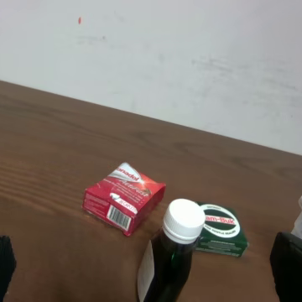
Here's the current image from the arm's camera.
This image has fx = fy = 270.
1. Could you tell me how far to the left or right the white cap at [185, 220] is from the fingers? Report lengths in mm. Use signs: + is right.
36
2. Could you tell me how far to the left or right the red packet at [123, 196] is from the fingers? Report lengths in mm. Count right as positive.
-15
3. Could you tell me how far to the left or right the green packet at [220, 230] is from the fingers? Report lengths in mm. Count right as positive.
99
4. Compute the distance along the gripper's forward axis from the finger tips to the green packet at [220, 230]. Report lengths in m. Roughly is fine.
0.18
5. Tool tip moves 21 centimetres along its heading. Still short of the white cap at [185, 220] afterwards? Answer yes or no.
No.
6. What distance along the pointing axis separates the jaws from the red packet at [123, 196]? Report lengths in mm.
195
